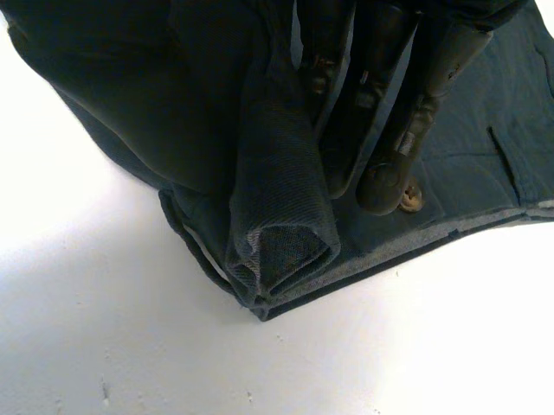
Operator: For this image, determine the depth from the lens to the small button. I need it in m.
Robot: 0.17m
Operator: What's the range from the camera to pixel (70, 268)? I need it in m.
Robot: 0.11m
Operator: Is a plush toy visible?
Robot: No
